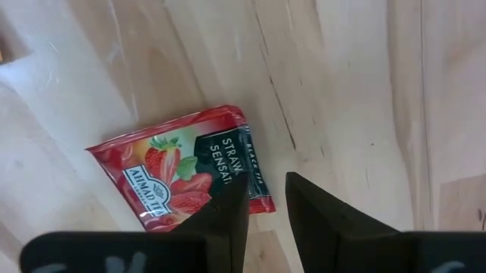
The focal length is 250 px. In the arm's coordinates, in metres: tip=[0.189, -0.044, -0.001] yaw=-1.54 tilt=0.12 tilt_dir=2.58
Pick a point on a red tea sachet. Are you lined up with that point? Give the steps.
Red tea sachet: at (182, 174)
Spot straight below the gripper: (267, 163)
Error right in the image ≈ -0.040 m
Error up in the image ≈ -0.005 m
Image right, in the arm's axes = (cos(yaw), sin(yaw)) = (cos(-1.54), sin(-1.54)) = (0.031, -1.000)
Image up, in the arm's axes = (-sin(yaw), cos(yaw)) = (1.000, 0.031)
Move = error right × image right + error up × image up = -0.040 × (0.031, -1.000) + (-0.005) × (1.000, 0.031) = (-0.006, 0.040) m
Goal = tip + move = (0.189, -0.044) + (-0.006, 0.040) = (0.183, -0.004) m
Distance to move = √((-0.006)² + 0.040²) = 0.040 m
Lined up (within 0.02 m)? 0.040 ≥ 0.02, so no
